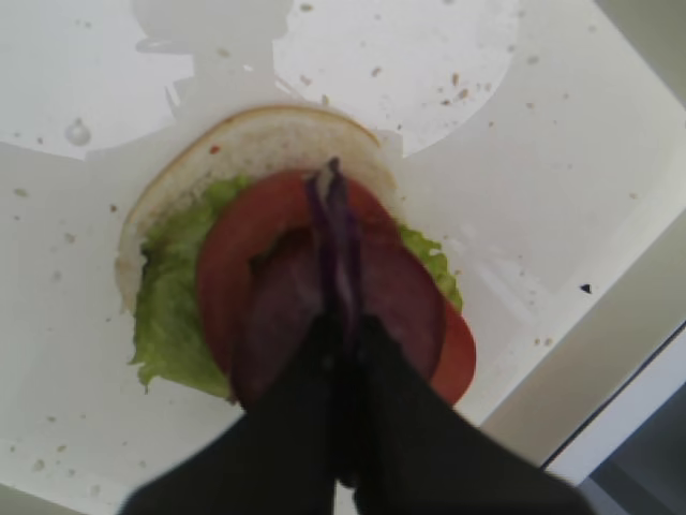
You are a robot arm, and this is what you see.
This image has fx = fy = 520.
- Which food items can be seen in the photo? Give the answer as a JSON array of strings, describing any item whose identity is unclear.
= ["bread bun", "lettuce", "tomato slices", "dark reddish round slice", "thin purple strip"]
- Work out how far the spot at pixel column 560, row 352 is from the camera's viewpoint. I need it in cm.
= 19.5
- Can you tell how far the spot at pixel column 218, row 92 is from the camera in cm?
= 14.1
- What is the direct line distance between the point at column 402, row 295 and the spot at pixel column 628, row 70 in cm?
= 10.3
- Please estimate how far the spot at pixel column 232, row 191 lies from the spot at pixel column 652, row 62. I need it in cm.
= 13.1
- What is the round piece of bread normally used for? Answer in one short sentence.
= It is used to hold the fillings of a sandwich or burger.
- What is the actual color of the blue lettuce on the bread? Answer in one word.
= Green
